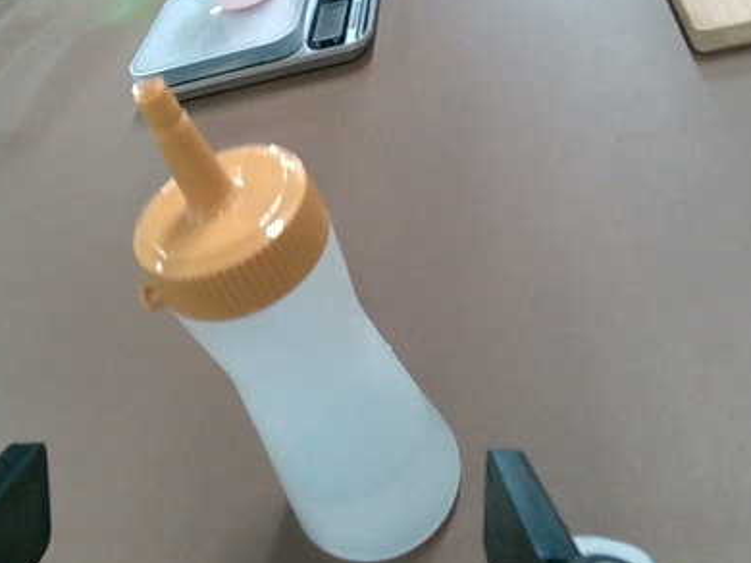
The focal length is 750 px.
Q: fingertip offset to the ribbed orange nozzle cap in gripper frame in centimetres? Write numbers in words. -> one centimetre left, then five centimetres up, then four centimetres forward
